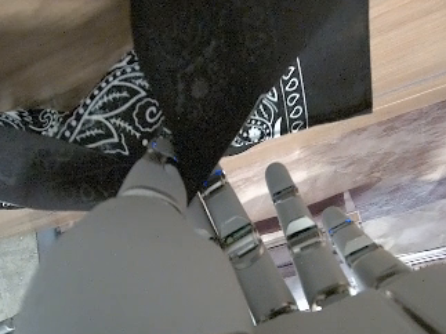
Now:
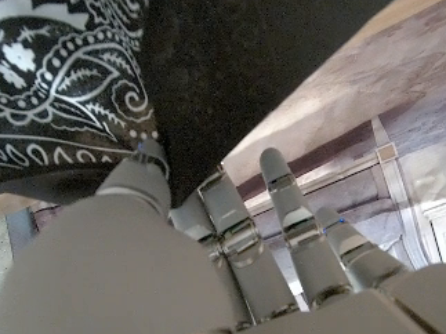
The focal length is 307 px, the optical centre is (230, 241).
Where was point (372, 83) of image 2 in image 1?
[345, 166]
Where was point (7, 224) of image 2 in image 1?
[37, 240]
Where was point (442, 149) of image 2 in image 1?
[391, 220]
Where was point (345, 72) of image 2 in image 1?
[327, 155]
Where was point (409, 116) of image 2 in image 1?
[369, 194]
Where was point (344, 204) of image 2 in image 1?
hidden
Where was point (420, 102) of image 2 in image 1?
[377, 185]
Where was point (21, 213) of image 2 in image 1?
[49, 231]
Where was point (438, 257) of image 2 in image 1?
hidden
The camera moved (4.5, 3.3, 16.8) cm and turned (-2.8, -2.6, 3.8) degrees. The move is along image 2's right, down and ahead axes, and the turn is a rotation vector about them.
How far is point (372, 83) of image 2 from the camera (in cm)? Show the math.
Match in image 1: (345, 166)
Lens distortion: small, but non-square pixels can throw off triangulation
Estimated depth ≈ 51.0 cm
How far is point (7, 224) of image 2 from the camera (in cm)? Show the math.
Match in image 1: (37, 240)
Lens distortion: small
With the camera's turn undone = (37, 240) rotated by (2.8, 2.6, -3.8) degrees = (56, 237)
Parallax in x = 56 − 7 = 49 px
Pixels from centre = 56 − 230 = -174 px
Depth = (focal length × move right − pixels from centre × move ahead) / parallax = (307 × 4.5 − (-174) × 16.8) / 49 = (1381.5 − (-2923.2)) / 49 = 4304.7 / 49 = 87.9 cm
